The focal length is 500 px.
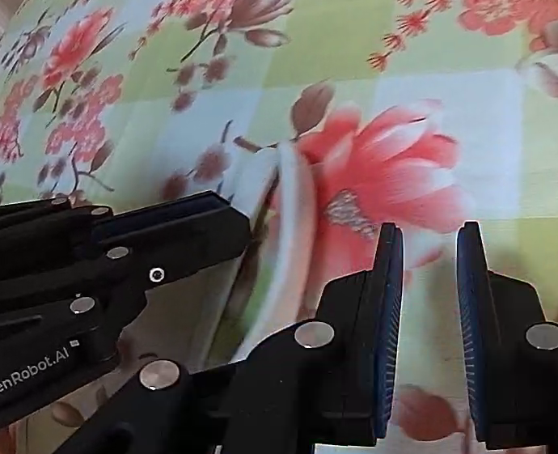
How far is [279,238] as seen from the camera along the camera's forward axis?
18.0 cm

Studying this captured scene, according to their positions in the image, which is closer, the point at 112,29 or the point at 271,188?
the point at 271,188

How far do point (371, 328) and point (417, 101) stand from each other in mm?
110

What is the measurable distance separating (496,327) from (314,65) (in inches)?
5.98

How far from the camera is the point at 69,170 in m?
0.278

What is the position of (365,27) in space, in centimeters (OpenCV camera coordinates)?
(3.5, -8.5, 19.8)

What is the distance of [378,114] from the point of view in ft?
0.581

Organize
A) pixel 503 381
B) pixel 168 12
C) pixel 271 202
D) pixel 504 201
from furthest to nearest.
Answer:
pixel 168 12, pixel 271 202, pixel 504 201, pixel 503 381

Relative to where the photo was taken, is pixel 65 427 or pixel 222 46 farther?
pixel 222 46

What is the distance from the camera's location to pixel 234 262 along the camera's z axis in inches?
7.35

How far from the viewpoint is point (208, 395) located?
0.084 meters

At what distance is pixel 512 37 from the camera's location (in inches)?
6.22

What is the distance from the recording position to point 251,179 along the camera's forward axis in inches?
7.77

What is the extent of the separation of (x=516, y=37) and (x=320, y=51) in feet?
0.278

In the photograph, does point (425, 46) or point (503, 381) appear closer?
point (503, 381)

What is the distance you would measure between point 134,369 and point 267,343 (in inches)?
5.11

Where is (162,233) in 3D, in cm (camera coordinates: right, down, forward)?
(-3.8, 0.3, 16.0)

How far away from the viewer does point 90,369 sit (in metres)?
0.121

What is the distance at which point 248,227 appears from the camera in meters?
0.176

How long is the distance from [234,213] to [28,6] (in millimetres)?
488

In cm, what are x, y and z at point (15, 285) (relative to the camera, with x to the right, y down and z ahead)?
(-7.4, 1.9, 12.5)

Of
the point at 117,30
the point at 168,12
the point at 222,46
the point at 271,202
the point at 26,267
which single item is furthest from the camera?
the point at 117,30

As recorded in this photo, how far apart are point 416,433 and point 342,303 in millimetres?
62
